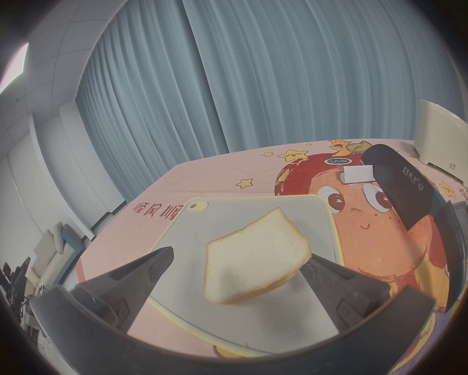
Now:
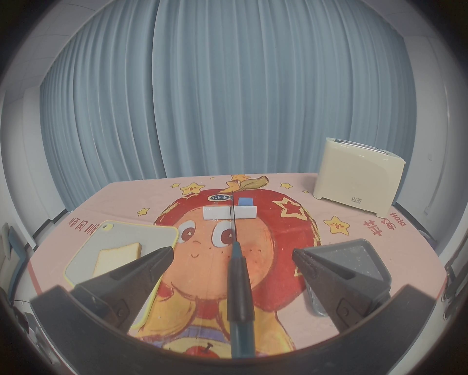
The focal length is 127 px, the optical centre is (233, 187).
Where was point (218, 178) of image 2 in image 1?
[315, 144]
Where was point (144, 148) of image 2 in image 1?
[202, 130]
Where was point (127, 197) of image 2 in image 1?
[208, 172]
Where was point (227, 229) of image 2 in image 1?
[377, 192]
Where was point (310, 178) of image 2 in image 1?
[406, 144]
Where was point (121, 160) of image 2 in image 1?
[179, 147]
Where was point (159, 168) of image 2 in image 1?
[221, 148]
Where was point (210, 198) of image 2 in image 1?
[327, 161]
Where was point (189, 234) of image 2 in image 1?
[339, 201]
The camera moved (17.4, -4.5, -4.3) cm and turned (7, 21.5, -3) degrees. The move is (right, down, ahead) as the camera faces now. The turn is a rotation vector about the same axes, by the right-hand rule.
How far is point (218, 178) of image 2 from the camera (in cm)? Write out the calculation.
Same point in image 1: (315, 144)
Lens distortion: too large to triangulate
Depth by eye ≈ 46.8 cm
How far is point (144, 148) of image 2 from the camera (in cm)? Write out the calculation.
Same point in image 1: (202, 130)
Lens distortion: too large to triangulate
Depth by eye ≈ 88.6 cm
